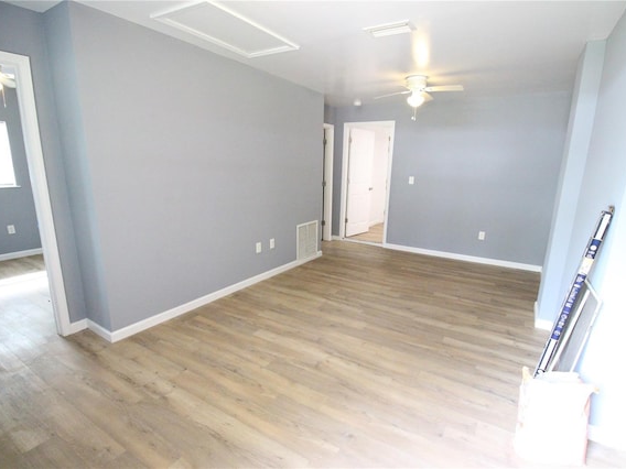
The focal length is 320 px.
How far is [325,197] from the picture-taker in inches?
236

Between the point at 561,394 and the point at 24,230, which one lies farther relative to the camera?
the point at 24,230

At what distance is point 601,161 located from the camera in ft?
6.49

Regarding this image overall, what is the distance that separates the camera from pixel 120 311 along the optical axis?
2605 mm

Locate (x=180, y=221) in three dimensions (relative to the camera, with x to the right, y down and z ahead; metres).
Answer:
(-1.20, -0.11, 2.92)

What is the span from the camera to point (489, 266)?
4.65 meters

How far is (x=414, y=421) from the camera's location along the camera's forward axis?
183 cm

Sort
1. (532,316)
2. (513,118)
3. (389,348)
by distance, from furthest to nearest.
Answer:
(513,118)
(532,316)
(389,348)

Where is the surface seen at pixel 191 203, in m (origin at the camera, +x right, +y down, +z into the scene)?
(-1.12, -0.29, 2.99)

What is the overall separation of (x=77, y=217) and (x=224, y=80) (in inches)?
69.3

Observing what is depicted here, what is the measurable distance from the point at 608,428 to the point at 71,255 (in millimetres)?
3770

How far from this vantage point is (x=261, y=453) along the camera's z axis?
163 centimetres

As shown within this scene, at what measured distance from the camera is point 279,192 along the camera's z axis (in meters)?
4.03

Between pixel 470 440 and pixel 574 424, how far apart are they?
1.64 ft

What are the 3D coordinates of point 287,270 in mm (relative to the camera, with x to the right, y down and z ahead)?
(-349, 487, 4351)

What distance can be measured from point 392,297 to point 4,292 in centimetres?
418

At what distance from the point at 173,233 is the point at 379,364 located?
2060 millimetres

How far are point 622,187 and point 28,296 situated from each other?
16.2ft

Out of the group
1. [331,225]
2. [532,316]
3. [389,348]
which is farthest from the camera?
[331,225]

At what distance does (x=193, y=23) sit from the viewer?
2366 millimetres

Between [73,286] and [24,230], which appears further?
[24,230]

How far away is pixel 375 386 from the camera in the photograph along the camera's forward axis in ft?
6.95

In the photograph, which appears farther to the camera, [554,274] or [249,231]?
[249,231]
